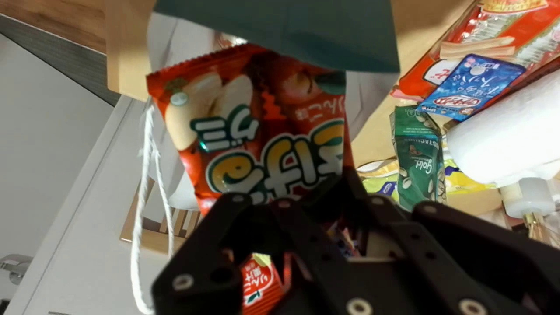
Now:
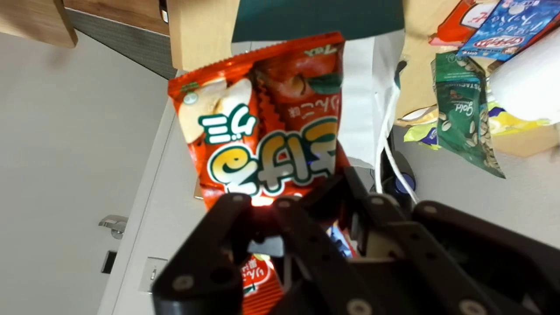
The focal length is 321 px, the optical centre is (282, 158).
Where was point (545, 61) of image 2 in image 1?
[501, 125]
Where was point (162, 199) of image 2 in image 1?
[79, 239]
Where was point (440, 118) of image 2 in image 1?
[401, 174]
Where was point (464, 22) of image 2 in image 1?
[427, 77]
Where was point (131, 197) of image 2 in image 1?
[43, 233]
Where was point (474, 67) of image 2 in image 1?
[432, 124]
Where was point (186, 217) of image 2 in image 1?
[107, 262]
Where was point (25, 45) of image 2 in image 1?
out of view
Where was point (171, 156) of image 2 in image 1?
[99, 189]
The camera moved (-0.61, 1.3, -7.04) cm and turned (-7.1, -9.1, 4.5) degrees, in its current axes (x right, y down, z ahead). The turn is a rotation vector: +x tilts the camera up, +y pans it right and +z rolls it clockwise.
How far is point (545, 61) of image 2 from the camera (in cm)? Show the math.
Match in image 1: (501, 125)
Lens distortion: small
Without the rotation = (501, 125) rotated by (7.1, 9.1, -4.5) degrees = (587, 54)
Shift in x = 587 - 545 = 42 px
Pixels from centre = 587 - 282 = 305 px
Depth = (focal length × move right - pixels from centre × move ahead) / shift = (321 × (-0.61) - 305 × (-7.04)) / 42 = (-195.81 - (-2147.2)) / 42 = 1951.39 / 42 = 46.5 cm
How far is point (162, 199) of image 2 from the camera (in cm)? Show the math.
Match in image 1: (79, 239)
Lens distortion: small
Without the rotation = (79, 239) rotated by (7.1, 9.1, -4.5) degrees = (153, 205)
Shift in x = 153 - 162 = -9 px, too small to triangulate
Estimated depth ≈ 120.4 cm
